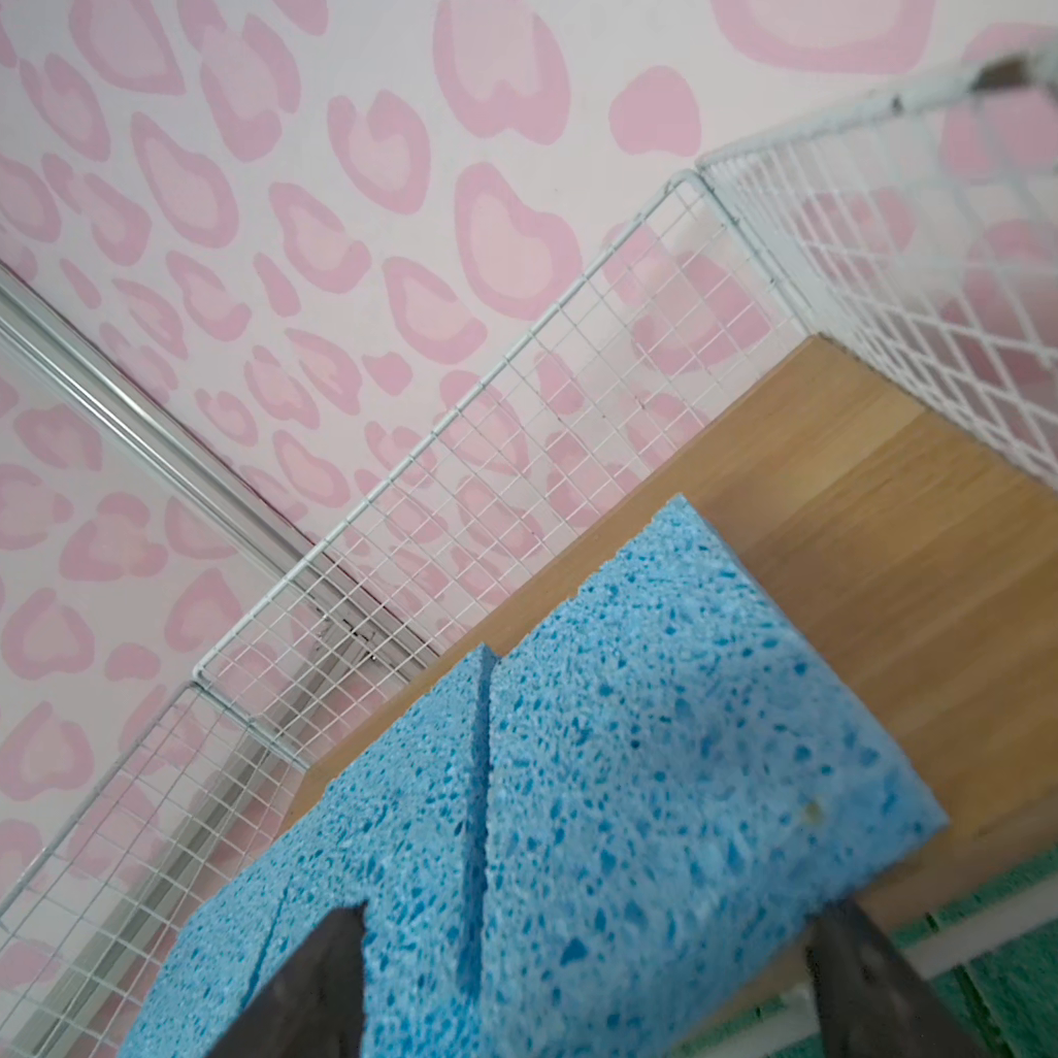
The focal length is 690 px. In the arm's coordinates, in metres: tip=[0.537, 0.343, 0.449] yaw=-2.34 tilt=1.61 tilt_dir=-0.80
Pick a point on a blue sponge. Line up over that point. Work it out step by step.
Blue sponge: at (704, 791)
Where the gripper would land: (610, 971)
Error right in the image ≈ 0.021 m
Error up in the image ≈ 0.016 m
Image right, in the arm's axes = (cos(yaw), sin(yaw)) = (cos(-2.34), sin(-2.34)) = (-0.696, -0.718)
Image up, in the arm's axes = (-sin(yaw), cos(yaw)) = (0.718, -0.696)
Move = error right × image right + error up × image up = 0.021 × (-0.696, -0.718) + 0.016 × (0.718, -0.696) = (-0.003, -0.026) m
Goal = tip + move = (0.537, 0.343) + (-0.003, -0.026) = (0.534, 0.317) m
Length of the move = √((-0.003)² + (-0.026)²) = 0.026 m
Lined up before the move (within 0.02 m)? 0.026 ≥ 0.02, so no
